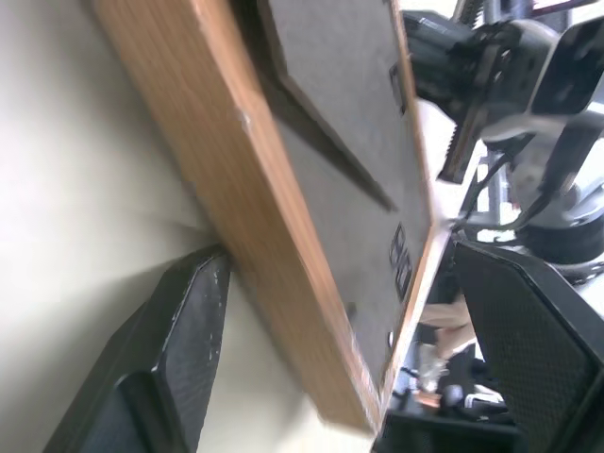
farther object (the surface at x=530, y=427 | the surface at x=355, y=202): The surface at x=355, y=202.
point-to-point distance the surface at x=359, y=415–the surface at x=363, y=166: 0.077 m.
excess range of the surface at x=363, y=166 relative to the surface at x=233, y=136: 0.048 m.
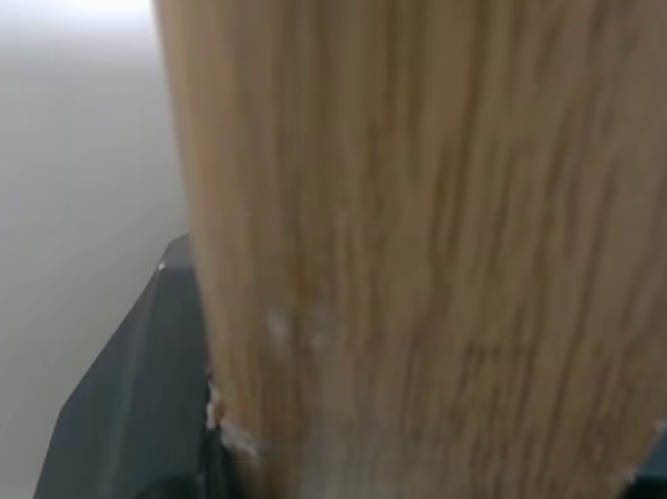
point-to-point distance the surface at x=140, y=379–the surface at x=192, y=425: 0.007 m.
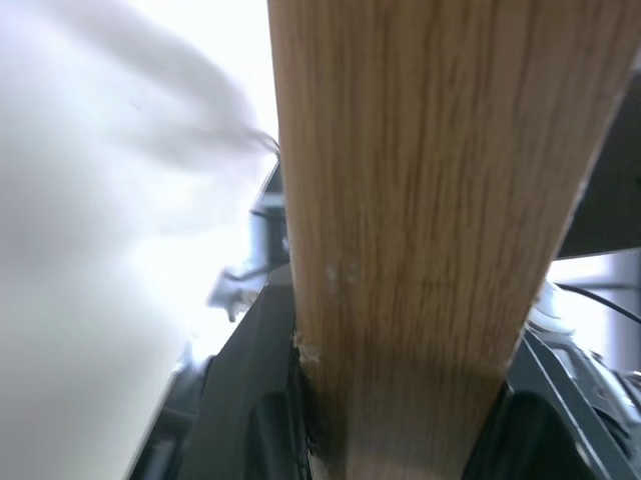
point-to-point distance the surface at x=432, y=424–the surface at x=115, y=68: 0.191 m.
